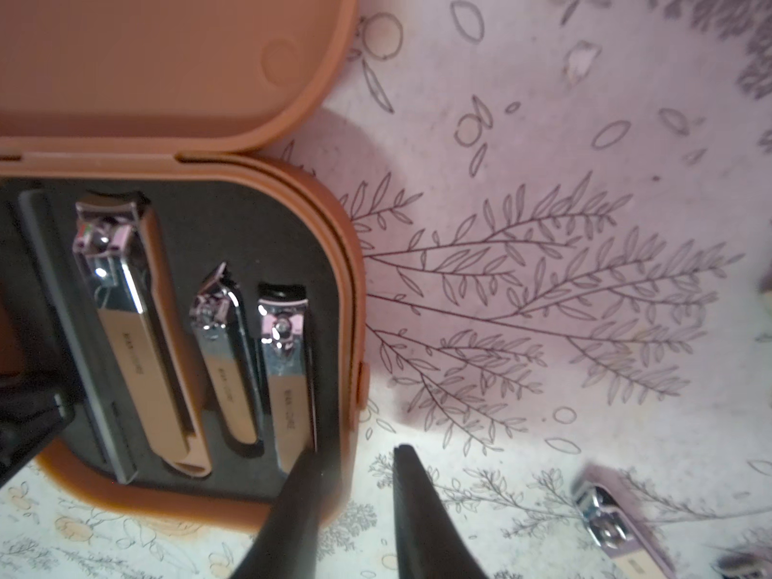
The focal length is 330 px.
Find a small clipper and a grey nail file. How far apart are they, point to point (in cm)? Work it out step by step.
Small clipper: pixel (285, 351), depth ≈ 8.5 cm
Grey nail file: pixel (95, 363), depth ≈ 9.5 cm
Gap across the image ≈ 5.8 cm
Depth gap = 9.5 − 8.5 = 1.0 cm
Distance = √(gap across the image² + depth gap²) = √(5.8² + 1.0²) = 5.9 cm
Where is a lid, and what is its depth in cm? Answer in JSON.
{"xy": [63, 75], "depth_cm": 7.4}
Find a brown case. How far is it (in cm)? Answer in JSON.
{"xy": [127, 89], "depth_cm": 7.4}
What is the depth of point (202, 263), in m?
0.083
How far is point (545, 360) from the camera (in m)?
0.092
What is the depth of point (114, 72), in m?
0.073
